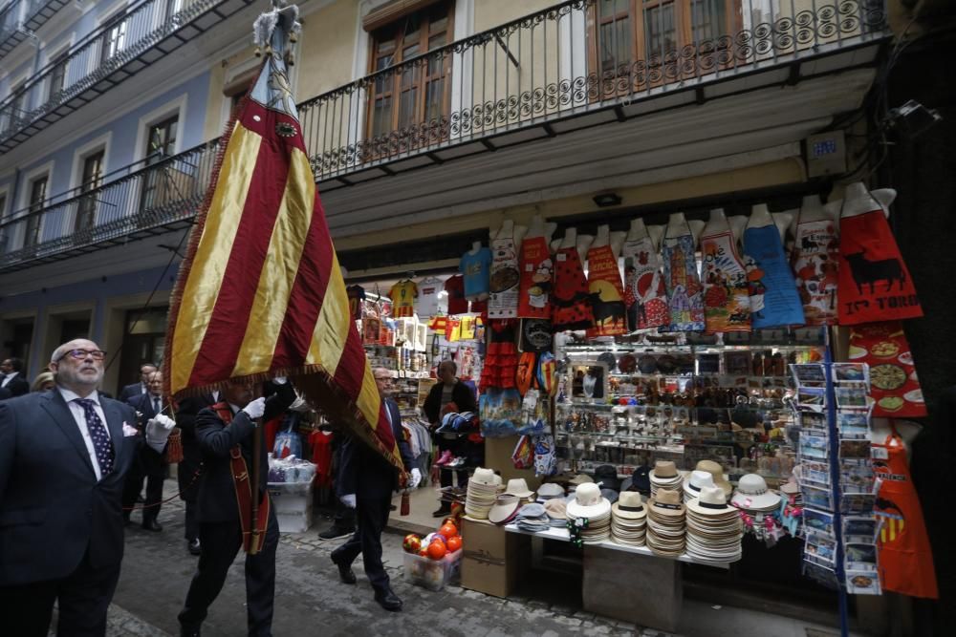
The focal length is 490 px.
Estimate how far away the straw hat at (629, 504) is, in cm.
432.8
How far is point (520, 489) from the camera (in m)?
5.094
